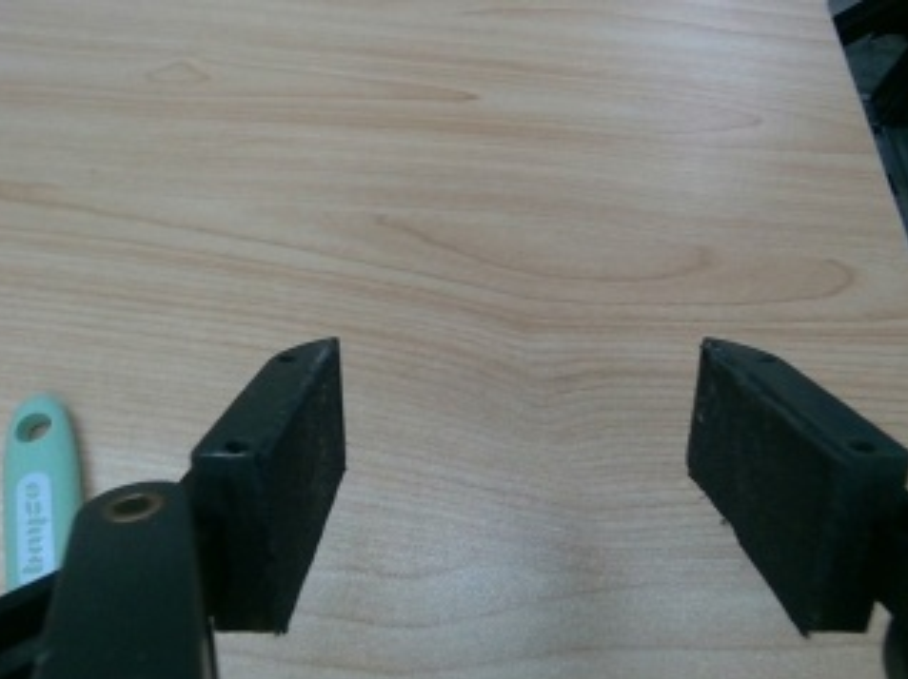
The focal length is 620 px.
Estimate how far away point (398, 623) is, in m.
0.133
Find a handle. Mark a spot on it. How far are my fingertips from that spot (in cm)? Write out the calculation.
Where the fingertips would meet: at (515, 389), depth ≈ 11.2 cm
Handle: at (41, 494), depth ≈ 13.5 cm
Ahead = object depth - fingertip depth = 13.5 - 11.2 = 2.3 cm
Right of the fingertips ≈ -10.2 cm
Down from the fingertips ≈ 2.5 cm
Distance = √(ahead² + right² + down²) = √(2.3² + (-10.2)² + 2.5²) = 10.8 cm
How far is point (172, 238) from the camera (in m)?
0.178
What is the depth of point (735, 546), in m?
0.144
